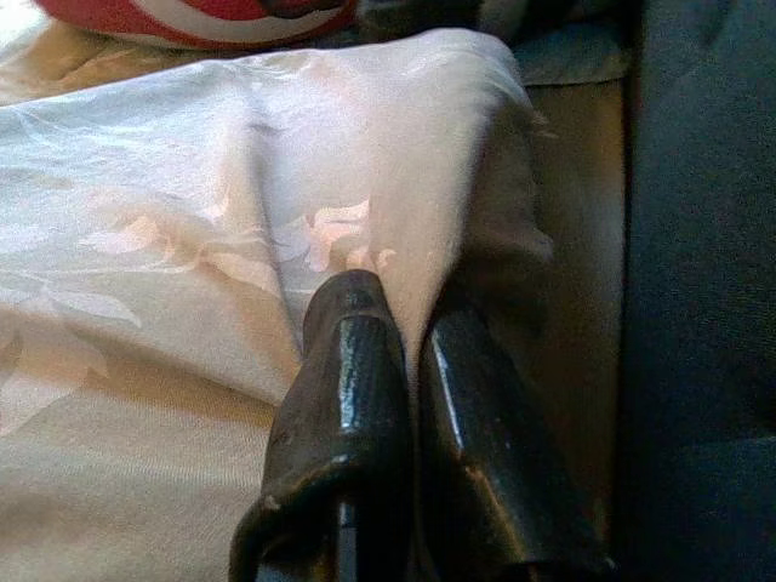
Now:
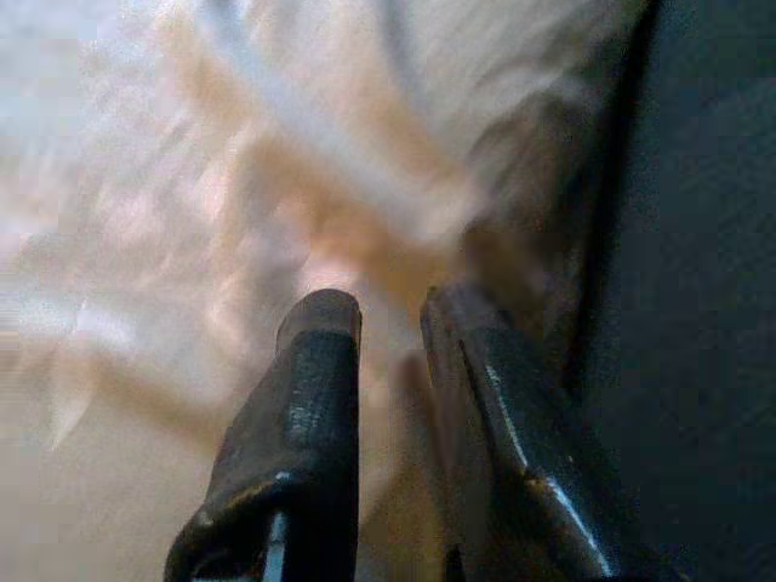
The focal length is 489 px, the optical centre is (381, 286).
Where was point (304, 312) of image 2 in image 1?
on the gripper
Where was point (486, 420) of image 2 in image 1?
on the gripper
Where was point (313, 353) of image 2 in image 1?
on the gripper
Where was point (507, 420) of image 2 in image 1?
on the gripper
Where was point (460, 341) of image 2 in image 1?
on the gripper
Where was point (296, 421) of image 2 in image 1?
on the gripper
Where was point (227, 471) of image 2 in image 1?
on the gripper
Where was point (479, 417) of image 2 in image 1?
on the gripper
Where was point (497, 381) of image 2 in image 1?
on the gripper
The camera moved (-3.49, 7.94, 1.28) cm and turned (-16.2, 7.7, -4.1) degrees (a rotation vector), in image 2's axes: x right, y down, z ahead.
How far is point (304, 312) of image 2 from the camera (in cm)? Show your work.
In image 1: it moves with the camera, so can't triangulate
Estimated depth ~ 8.7 cm
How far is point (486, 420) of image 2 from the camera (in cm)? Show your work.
In image 1: it moves with the camera, so can't triangulate
Estimated depth ~ 6.1 cm
